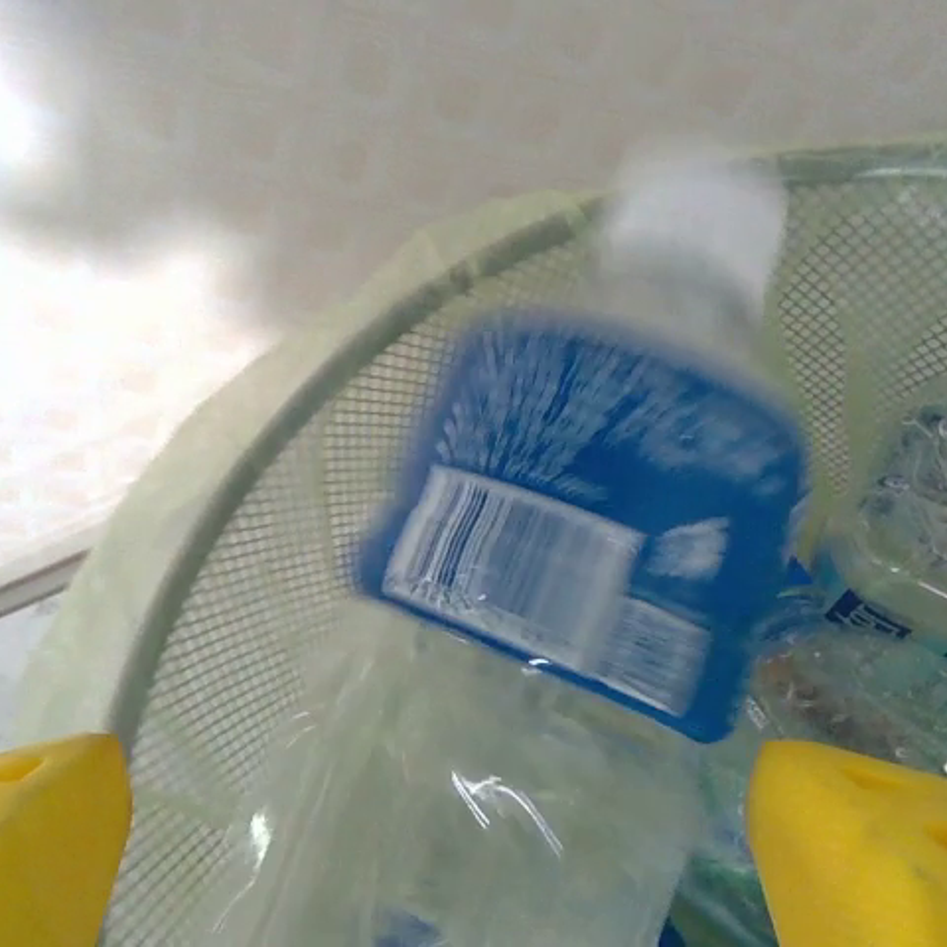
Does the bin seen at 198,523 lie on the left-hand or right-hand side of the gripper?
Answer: left
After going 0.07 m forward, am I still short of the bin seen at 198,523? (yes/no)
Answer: yes
